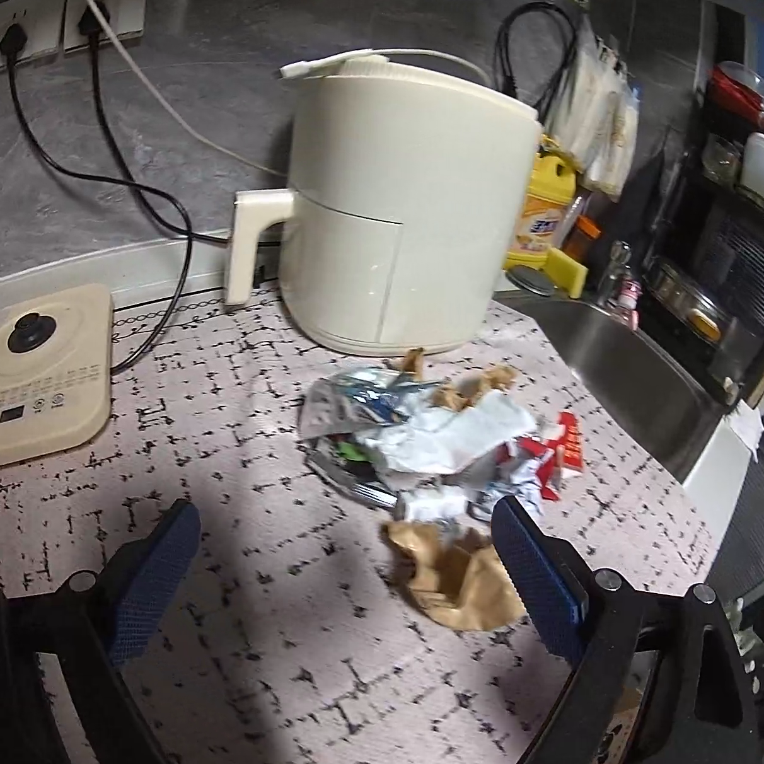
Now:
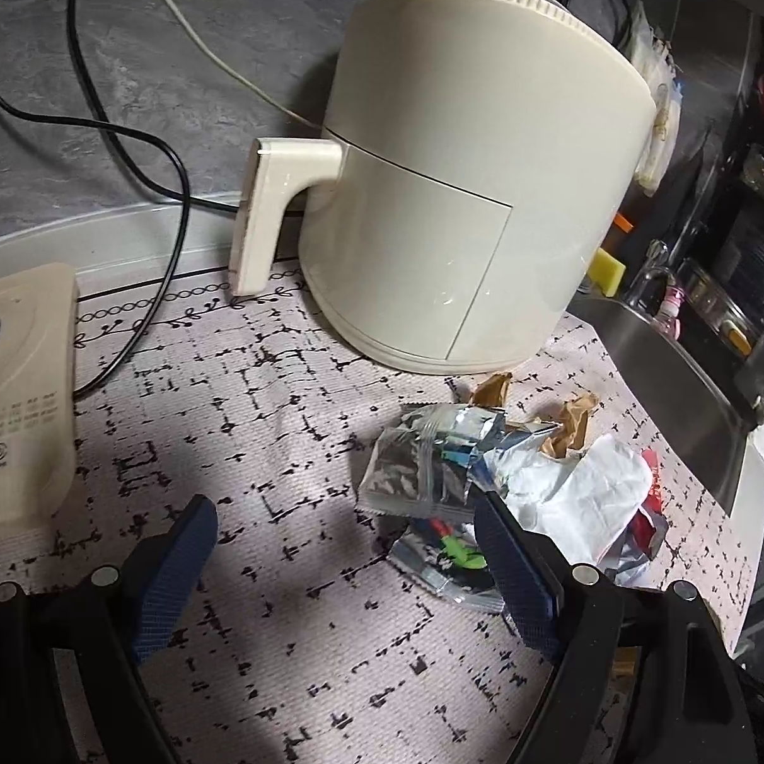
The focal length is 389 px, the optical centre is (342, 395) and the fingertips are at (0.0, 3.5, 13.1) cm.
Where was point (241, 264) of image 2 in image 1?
[229, 283]
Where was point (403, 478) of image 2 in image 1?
[323, 412]
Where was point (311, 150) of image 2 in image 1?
[273, 198]
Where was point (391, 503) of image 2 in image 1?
[315, 430]
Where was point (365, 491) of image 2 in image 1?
[302, 426]
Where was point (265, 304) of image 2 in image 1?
[251, 312]
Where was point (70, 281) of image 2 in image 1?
[107, 297]
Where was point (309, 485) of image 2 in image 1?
[265, 424]
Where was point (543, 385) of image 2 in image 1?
[473, 365]
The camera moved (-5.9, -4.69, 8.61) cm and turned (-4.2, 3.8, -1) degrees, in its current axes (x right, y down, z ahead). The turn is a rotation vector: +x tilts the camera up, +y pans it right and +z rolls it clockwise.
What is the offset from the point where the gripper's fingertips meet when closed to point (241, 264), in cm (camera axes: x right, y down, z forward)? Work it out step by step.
In image 1: (229, 283)
Lens distortion: too large to triangulate
Depth ≈ 24.3 cm
Right of the camera ≈ -6.8 cm
Down from the camera ≈ -8.7 cm
From the fingertips = (right, down, depth) - fingertips = (-6.8, -8.7, 24.3) - (0.0, 3.5, 13.1) = (-6.8, -12.2, 11.2) cm
Would closing now pinch that exact spot? no
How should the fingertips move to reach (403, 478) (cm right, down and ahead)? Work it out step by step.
In image 1: (323, 412)
Lens distortion: small
Without the rotation = (323, 412) rotated by (4.2, -3.8, 1) degrees = (297, 383)
Shift in x = 297 - 403 = -106 px
Pixels from centre = 297 - 342 = -45 px
Depth = (focal length · move right - pixels from centre · move ahead) / shift = (389 · (-5.9) - (-45) · 8.61) / (-106) = (-2295.1 - (-387.45)) / (-106) = -1907.65 / (-106) = 18.0 cm
Right of the camera ≈ 2.9 cm
Down from the camera ≈ 4.0 cm
From the fingertips = (right, down, depth) - fingertips = (2.9, 4.0, 18.0) - (0.0, 3.5, 13.1) = (2.9, 0.5, 4.9) cm
Would closing now pinch that exact spot? no
